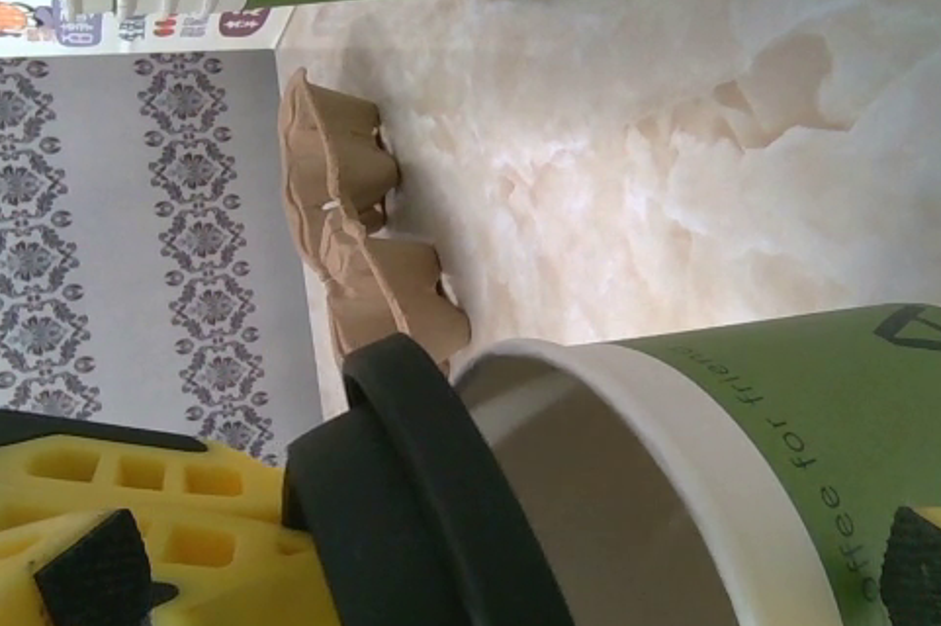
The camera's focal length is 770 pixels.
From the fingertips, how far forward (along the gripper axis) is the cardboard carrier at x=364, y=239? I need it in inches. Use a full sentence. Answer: Along the gripper's pointing direction, the cardboard carrier at x=364, y=239 lies ahead of the fingertips by 10.7 in.
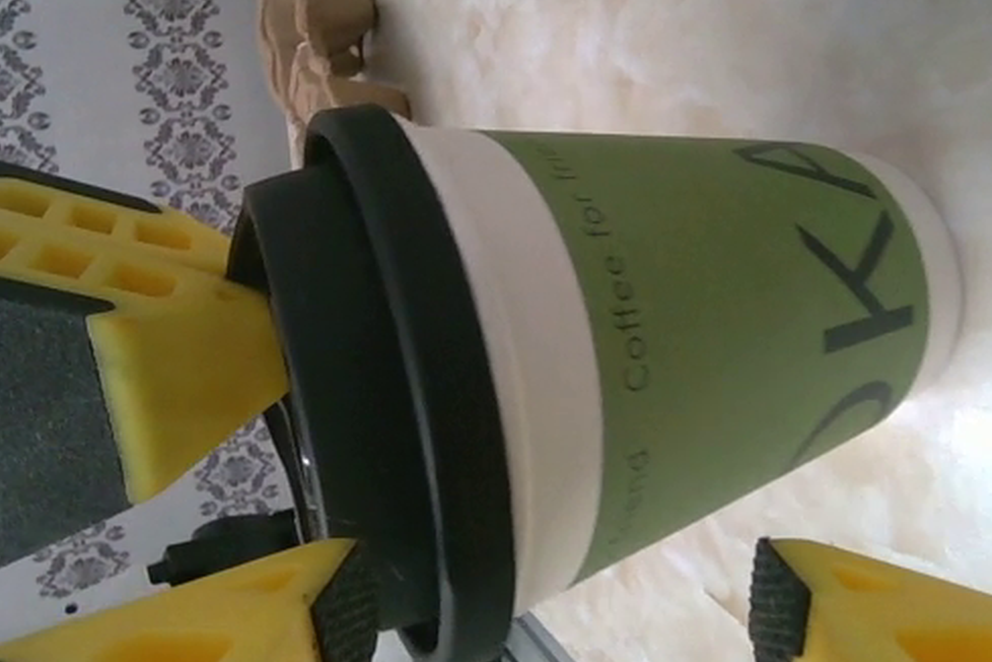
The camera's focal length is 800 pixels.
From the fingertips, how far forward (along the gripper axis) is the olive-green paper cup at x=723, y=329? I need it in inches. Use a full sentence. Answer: Along the gripper's pointing direction, the olive-green paper cup at x=723, y=329 lies ahead of the fingertips by 1.3 in.
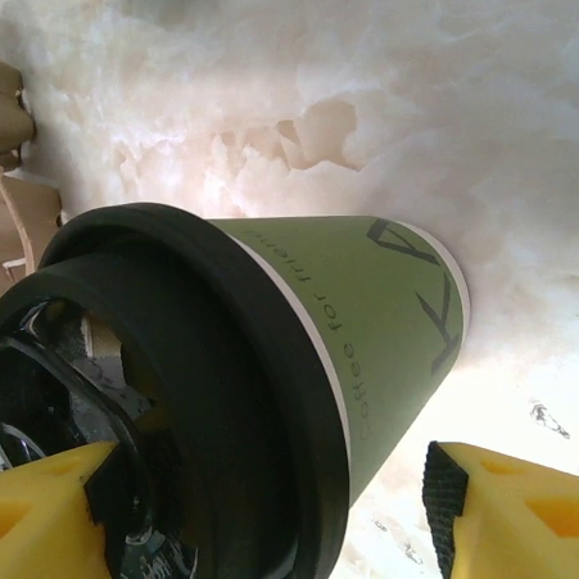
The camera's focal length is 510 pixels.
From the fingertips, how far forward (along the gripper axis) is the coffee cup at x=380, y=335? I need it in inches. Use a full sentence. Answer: Along the gripper's pointing direction, the coffee cup at x=380, y=335 lies ahead of the fingertips by 0.8 in.
